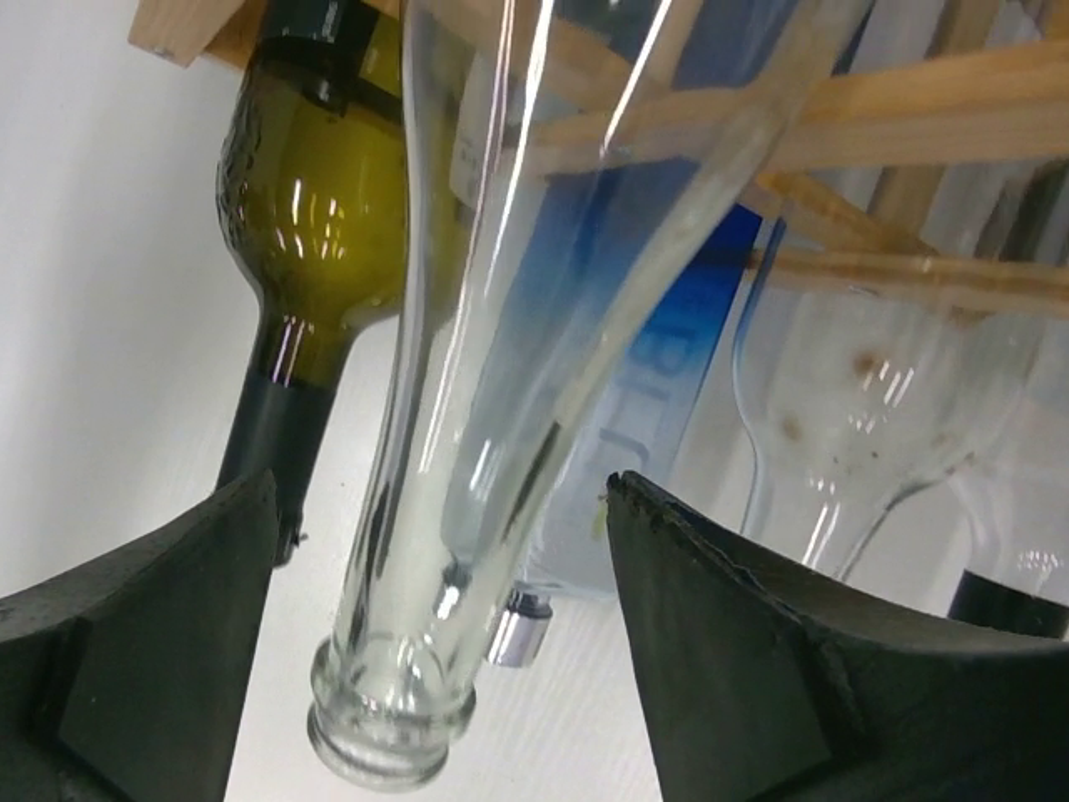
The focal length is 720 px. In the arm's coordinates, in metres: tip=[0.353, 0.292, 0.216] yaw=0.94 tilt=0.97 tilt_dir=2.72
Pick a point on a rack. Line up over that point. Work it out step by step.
Rack: at (1048, 99)
Going straight down, the gripper lands at: (567, 458)
Error right in the picture ≈ 0.096 m
Error up in the picture ≈ 0.057 m
Picture right, in the arm's axes = (cos(yaw), sin(yaw)) = (cos(0.94), sin(0.94)) = (0.590, 0.808)
Picture up, in the arm's axes = (-sin(yaw), cos(yaw)) = (-0.808, 0.590)
Move = error right × picture right + error up × picture up = 0.096 × (0.590, 0.808) + 0.057 × (-0.808, 0.590) = (0.011, 0.111) m
Target = tip + move = (0.353, 0.292) + (0.011, 0.111) = (0.364, 0.403) m
Distance to move = √(0.011² + 0.111²) = 0.112 m
Lined up before the move (within 0.02 m)? 0.112 ≥ 0.02, so no
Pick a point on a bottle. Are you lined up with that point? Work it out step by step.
Bottle: at (316, 146)
Going straight down, the gripper lands at: (567, 458)
Error right in the picture ≈ -0.042 m
Error up in the picture ≈ 0.087 m
Picture right, in the arm's axes = (cos(yaw), sin(yaw)) = (cos(0.94), sin(0.94)) = (0.590, 0.808)
Picture up, in the arm's axes = (-sin(yaw), cos(yaw)) = (-0.808, 0.590)
Move = error right × picture right + error up × picture up = -0.042 × (0.590, 0.808) + 0.087 × (-0.808, 0.590) = (-0.095, 0.017) m
Target = tip + move = (0.353, 0.292) + (-0.095, 0.017) = (0.258, 0.309) m
Distance to move = √((-0.095)² + 0.017²) = 0.097 m
Lined up (within 0.02 m)? 0.097 ≥ 0.02, so no
